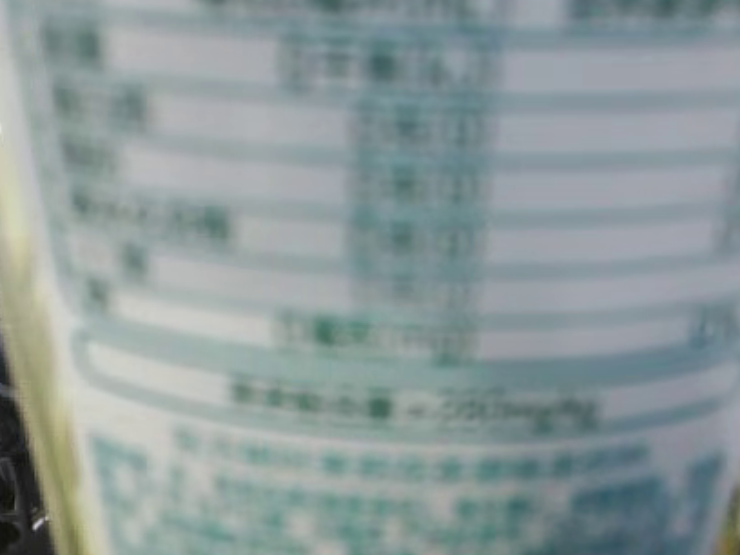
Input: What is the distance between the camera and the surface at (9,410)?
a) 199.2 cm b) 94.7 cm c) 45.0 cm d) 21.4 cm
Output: c) 45.0 cm
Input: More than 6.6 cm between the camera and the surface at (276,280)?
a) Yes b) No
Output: b) No
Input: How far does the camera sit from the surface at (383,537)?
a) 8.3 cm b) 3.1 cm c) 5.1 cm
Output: c) 5.1 cm
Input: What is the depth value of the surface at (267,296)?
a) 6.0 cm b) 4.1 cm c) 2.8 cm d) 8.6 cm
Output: b) 4.1 cm
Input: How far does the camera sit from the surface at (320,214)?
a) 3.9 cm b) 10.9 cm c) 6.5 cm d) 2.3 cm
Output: a) 3.9 cm
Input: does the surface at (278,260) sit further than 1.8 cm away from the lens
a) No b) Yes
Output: b) Yes
